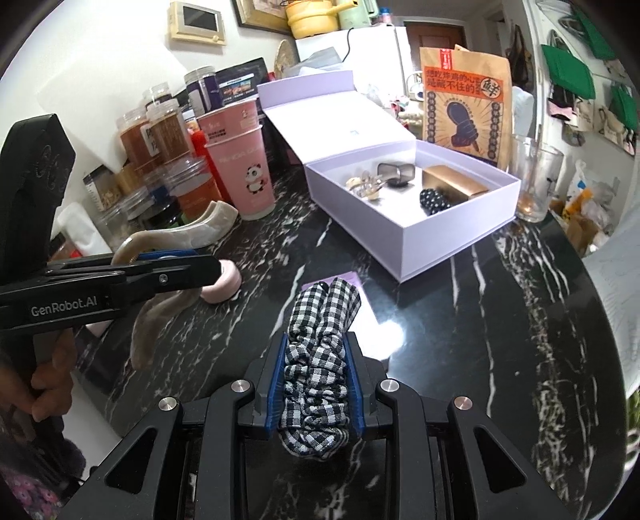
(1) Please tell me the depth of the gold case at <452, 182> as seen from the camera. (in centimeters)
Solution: 26.9 centimeters.
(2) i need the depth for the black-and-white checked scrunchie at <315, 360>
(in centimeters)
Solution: The depth is 9.9 centimeters.
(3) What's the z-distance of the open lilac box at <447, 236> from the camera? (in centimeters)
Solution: 21.1 centimeters, roughly.
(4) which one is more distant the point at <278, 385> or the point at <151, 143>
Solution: The point at <151, 143>, I'd say.
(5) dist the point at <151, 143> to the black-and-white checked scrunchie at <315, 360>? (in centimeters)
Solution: 42.4 centimeters or so.
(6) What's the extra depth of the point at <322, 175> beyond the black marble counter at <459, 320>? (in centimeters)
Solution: Roughly 12.1 centimeters farther from the camera.
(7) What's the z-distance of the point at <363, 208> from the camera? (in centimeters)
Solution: The camera is 23.3 centimeters from the point at <363, 208>.
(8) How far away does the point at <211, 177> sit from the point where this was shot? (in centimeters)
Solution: It's about 35.5 centimeters away.
